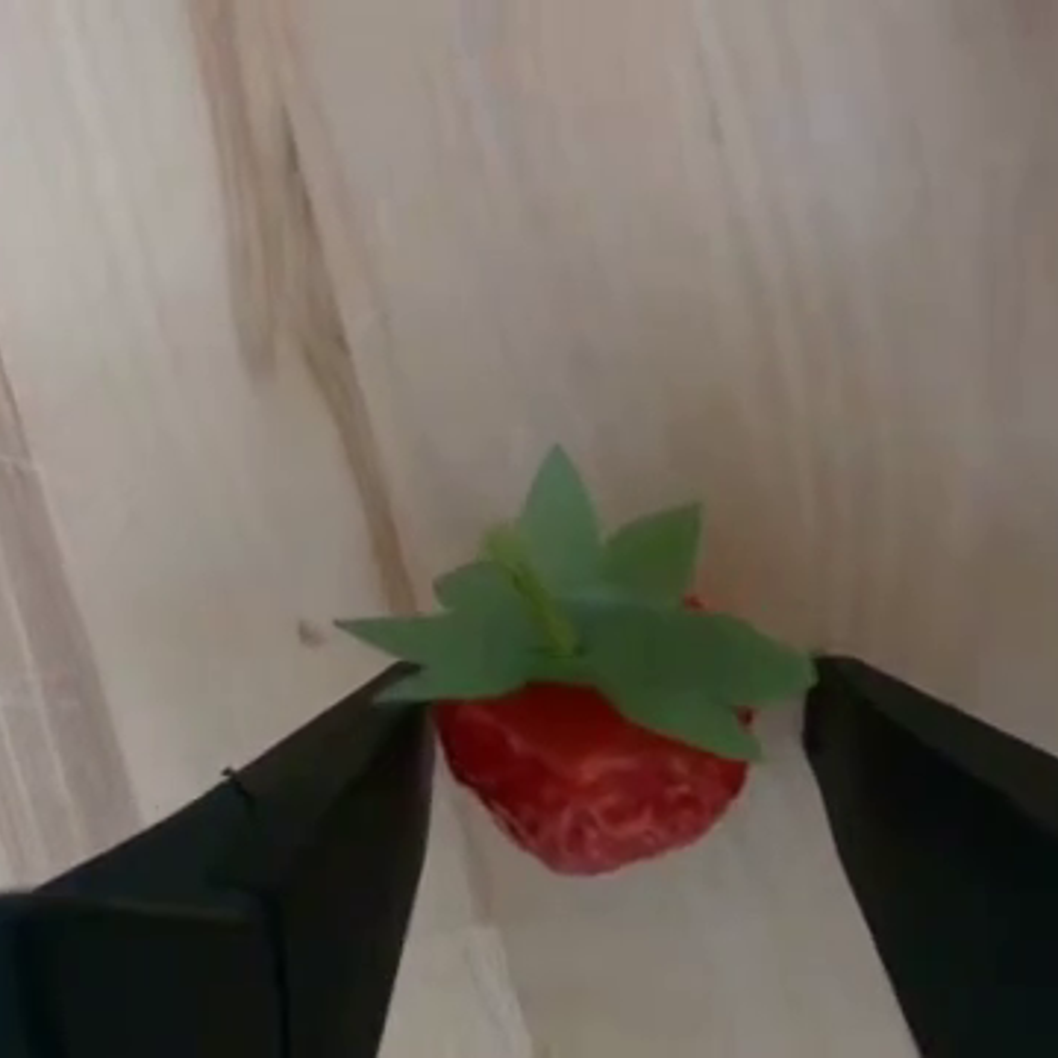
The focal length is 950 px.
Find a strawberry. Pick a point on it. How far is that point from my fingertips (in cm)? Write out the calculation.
Where the fingertips would meet: pixel (622, 695), depth ≈ 10.9 cm
Strawberry: pixel (595, 686), depth ≈ 9.4 cm
Ahead = object depth − fingertip depth = 9.4 − 10.9 = -1.5 cm
Right of the fingertips ≈ -0.4 cm
Down from the fingertips ≈ -0.3 cm
Straight-line distance = √(ahead² + right² + down²) = √((-1.5)² + (-0.4)² + (-0.3)²) = 1.6 cm
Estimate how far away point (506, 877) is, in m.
0.117
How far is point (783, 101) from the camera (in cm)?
9.5
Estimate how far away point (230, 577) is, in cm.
11.8
